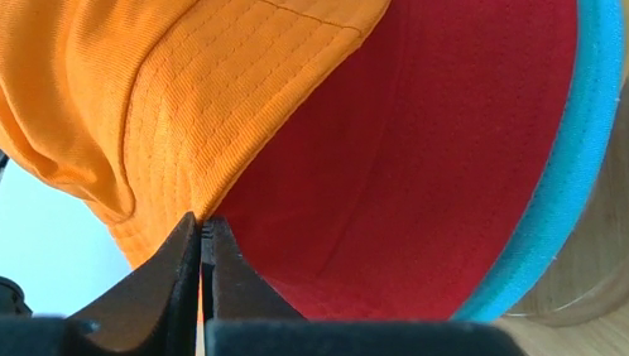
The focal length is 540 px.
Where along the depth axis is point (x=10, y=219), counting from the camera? 36 inches
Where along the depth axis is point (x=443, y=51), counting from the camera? 8 inches
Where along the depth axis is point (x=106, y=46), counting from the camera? 6 inches
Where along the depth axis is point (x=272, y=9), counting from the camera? 6 inches
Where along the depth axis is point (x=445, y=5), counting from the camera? 8 inches
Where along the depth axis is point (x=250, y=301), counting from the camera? 3 inches
